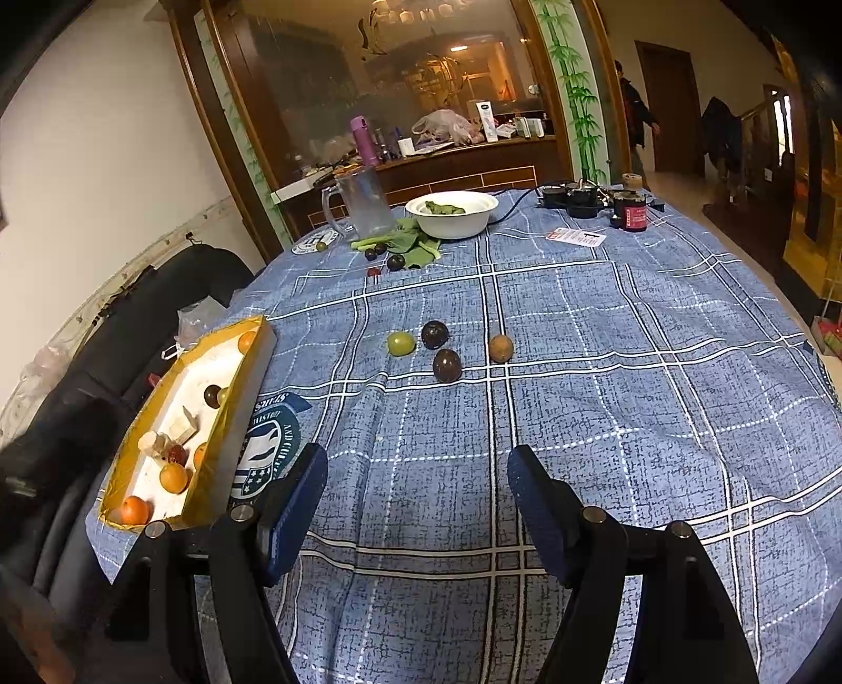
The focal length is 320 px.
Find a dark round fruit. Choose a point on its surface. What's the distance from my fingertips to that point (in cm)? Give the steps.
Where the fingertips would meet: at (418, 452), depth: about 12.9 cm
Dark round fruit: at (445, 364), depth: about 26.4 cm
Forward = object depth - fingertip depth = 26.4 - 12.9 = 13.5 cm
Right of the fingertips: about 2.4 cm
Down from the fingertips: about -3.6 cm
Straight-line distance = sqrt(forward^2 + right^2 + down^2) = sqrt(13.5^2 + 2.4^2 + (-3.6)^2) = 14.2 cm
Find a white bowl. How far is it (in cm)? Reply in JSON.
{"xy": [445, 227], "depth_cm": 46.2}
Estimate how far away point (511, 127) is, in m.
0.948
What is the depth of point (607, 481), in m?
0.166
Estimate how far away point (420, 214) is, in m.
0.451
